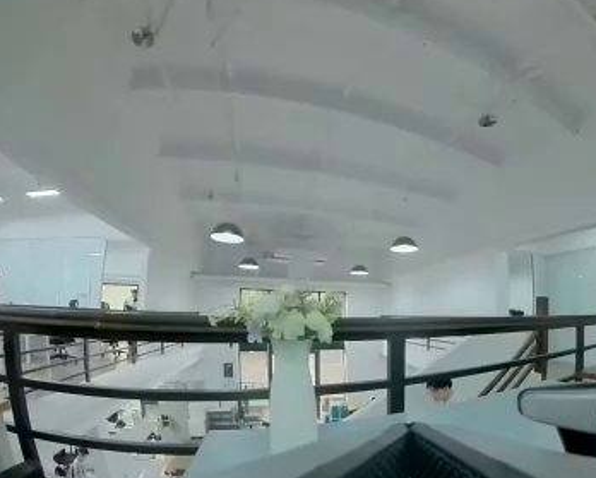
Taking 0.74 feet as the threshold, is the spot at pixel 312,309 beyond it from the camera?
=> Yes.
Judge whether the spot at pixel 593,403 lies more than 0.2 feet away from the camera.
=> Yes.
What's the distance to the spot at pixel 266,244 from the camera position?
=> 21.7 feet.
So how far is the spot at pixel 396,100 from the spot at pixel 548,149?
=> 8.1 feet.
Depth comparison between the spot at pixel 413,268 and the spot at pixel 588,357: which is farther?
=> The spot at pixel 413,268.
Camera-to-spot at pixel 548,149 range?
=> 8.9 feet.
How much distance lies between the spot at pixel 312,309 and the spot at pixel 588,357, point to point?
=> 16.7 feet.
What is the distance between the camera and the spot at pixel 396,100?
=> 10.3 feet.
